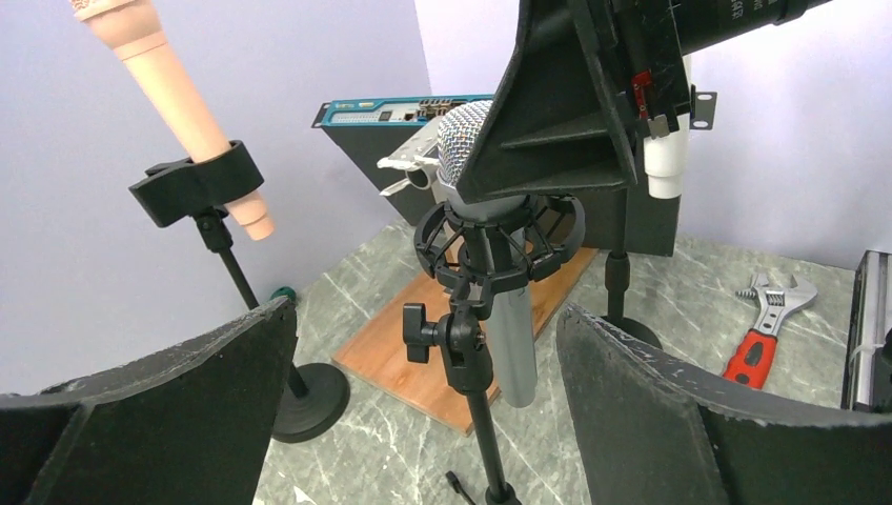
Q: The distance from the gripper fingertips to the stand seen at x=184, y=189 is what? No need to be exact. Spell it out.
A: thirty-three centimetres
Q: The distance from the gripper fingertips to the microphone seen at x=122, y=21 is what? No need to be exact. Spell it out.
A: thirty-two centimetres
